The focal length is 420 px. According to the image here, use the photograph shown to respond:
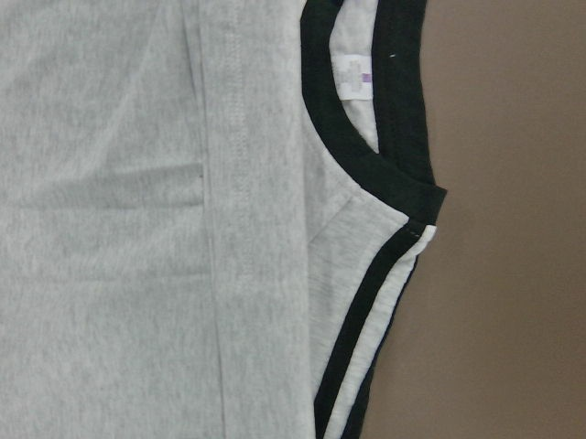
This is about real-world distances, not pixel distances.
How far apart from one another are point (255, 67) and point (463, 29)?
0.405 feet

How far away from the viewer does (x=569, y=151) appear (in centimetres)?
24.5

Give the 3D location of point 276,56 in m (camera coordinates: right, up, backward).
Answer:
(-0.010, 0.093, -0.242)

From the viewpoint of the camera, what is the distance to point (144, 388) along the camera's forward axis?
0.763 ft

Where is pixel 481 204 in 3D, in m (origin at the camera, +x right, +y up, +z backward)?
(0.107, 0.008, -0.243)

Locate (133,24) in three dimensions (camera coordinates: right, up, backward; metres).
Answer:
(-0.092, 0.112, -0.243)

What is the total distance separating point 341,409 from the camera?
0.235 metres

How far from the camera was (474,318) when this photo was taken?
241 mm

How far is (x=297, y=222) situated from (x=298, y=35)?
108 millimetres

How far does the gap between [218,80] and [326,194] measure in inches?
3.55

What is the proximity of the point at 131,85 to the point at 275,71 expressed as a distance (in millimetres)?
82

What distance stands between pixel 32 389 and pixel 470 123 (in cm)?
28.7

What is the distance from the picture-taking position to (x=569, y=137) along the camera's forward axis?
0.245 m

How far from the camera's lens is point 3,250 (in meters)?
0.237

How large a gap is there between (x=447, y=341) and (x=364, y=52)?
6.75 inches

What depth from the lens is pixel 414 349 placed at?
24.0 centimetres

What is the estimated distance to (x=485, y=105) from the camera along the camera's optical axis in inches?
9.65

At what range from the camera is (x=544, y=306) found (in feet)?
0.793
